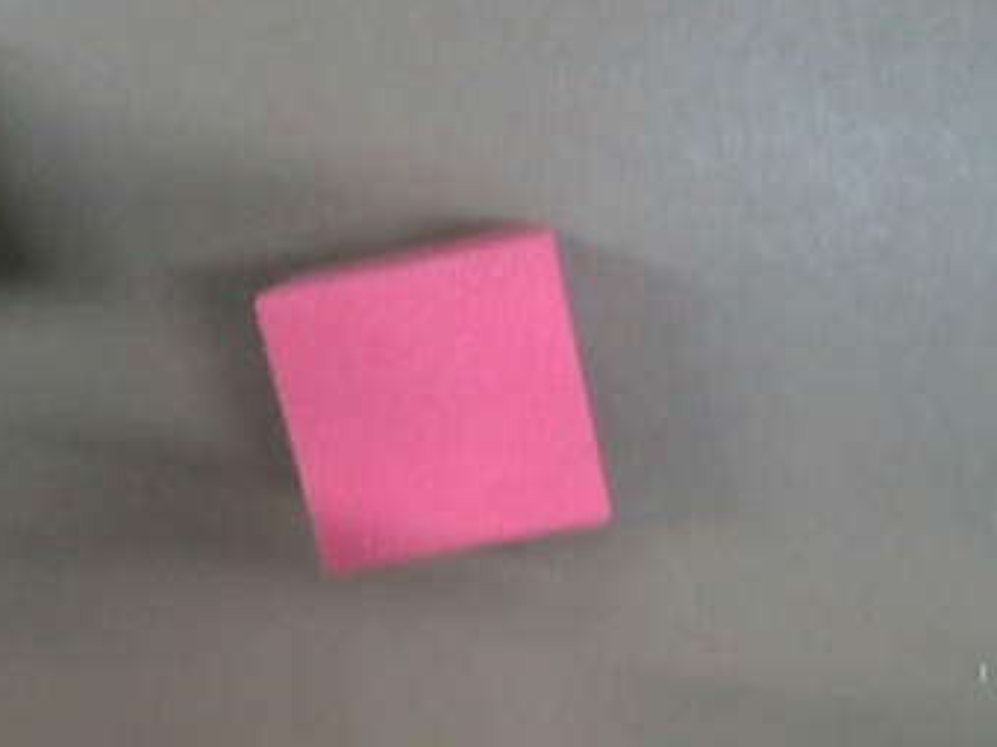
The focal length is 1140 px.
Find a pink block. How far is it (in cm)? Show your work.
Position in the image: (424, 366)
Edge pixels: (401, 255), (463, 549)
Size in pixels = √((463 − 401)² + (549 − 255)²) = 300 px
True size ≈ 6.0 cm
Depth = focal length × true size / size in pixels = 1140 × 6.0 / 300 = 22.8 cm
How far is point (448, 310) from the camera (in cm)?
21.8
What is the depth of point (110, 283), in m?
0.28
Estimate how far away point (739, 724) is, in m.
0.30
